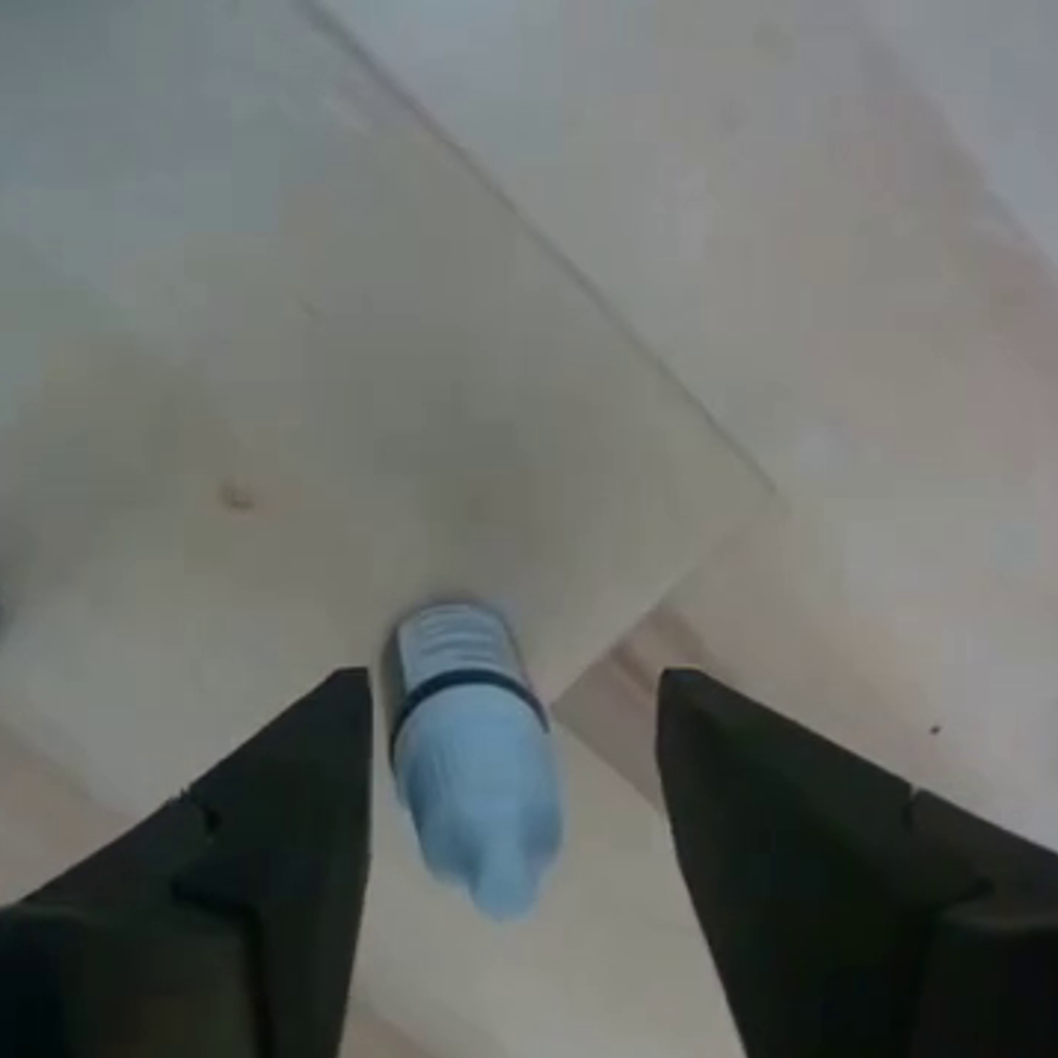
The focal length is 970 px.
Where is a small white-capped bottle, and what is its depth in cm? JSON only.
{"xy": [475, 772], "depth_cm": 9.8}
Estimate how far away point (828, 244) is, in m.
0.119
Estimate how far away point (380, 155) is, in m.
0.112
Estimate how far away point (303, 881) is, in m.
0.071
